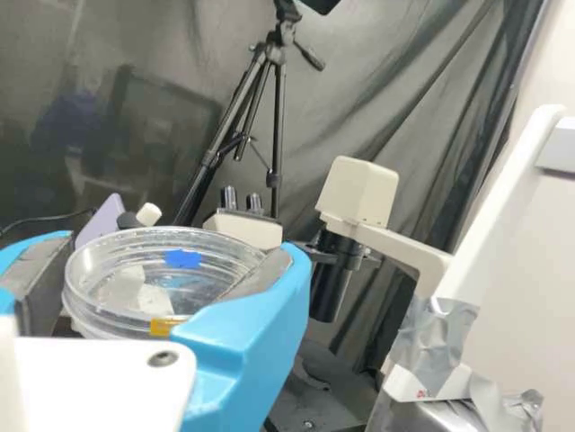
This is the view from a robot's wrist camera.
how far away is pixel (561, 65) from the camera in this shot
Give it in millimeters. 894
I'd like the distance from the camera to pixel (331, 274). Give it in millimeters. 470
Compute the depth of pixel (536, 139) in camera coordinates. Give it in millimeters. 333
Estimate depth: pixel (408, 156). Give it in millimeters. 1102
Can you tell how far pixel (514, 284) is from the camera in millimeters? 916
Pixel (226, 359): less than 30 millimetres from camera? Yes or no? No
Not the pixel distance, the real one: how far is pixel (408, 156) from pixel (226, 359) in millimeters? 1102
